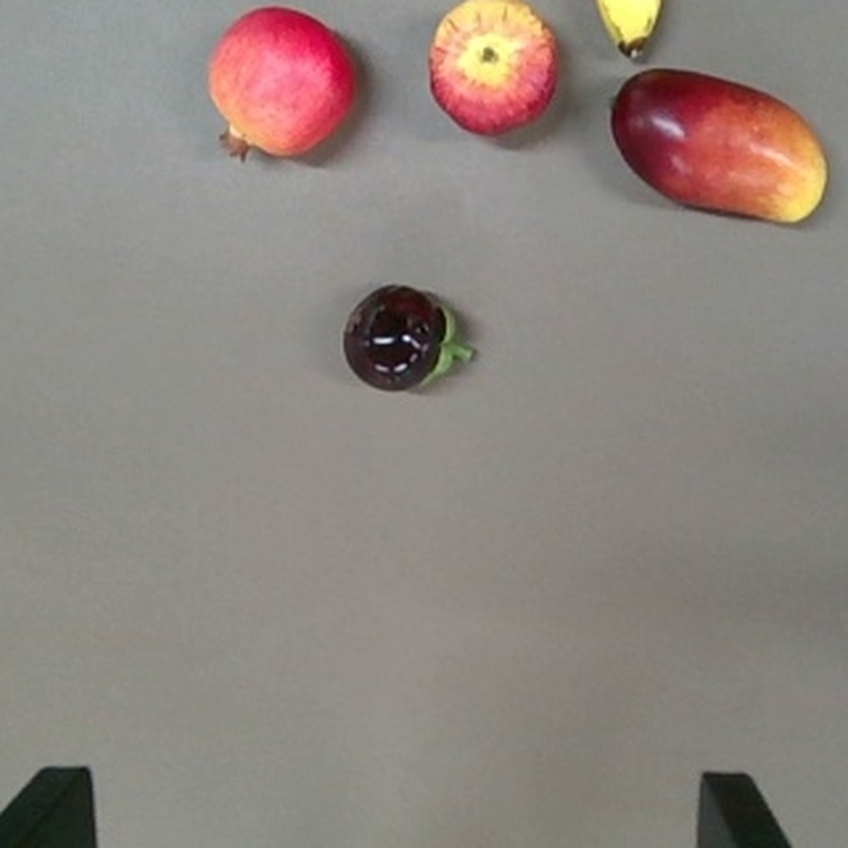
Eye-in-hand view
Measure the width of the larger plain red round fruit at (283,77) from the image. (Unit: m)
Roughly 0.080 m.

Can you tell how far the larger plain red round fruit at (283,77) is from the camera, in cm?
It's roughly 54.6 cm from the lens.

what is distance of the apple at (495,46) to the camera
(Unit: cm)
Approximately 53.1 cm.

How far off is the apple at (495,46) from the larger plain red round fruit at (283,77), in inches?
Approximately 4.5 in.

